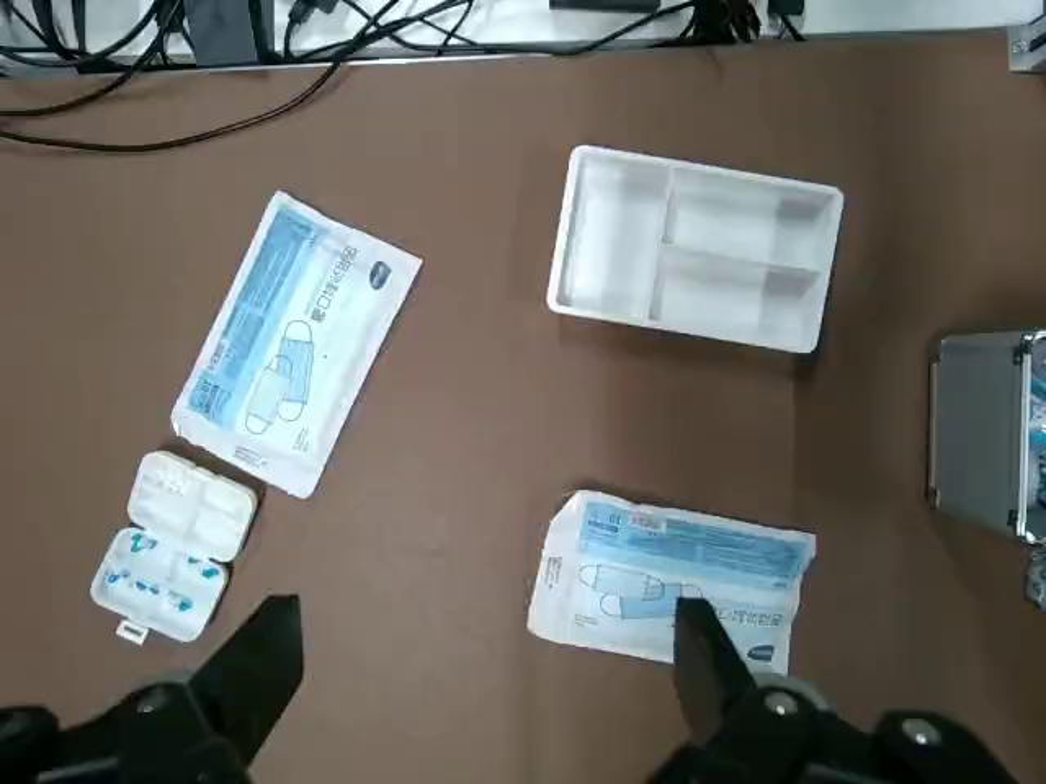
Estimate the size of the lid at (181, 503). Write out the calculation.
Actual size ≈ 11.3 cm
Edge pixels: (135, 483), (245, 532)
Size in pixels = √((245 - 135)² + (532 - 483)²) = 120 px
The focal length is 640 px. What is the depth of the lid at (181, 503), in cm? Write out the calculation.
Distance = focal length × actual size / size in pixels = 640 × 11.3 / 120 = 60.3 cm
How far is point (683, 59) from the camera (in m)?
0.57
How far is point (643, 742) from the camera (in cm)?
59.3
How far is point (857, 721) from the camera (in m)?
0.59
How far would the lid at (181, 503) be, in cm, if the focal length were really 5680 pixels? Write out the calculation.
Distance = focal length × actual size / size in pixels = 5680 × 11.3 / 120 = 534.9 cm
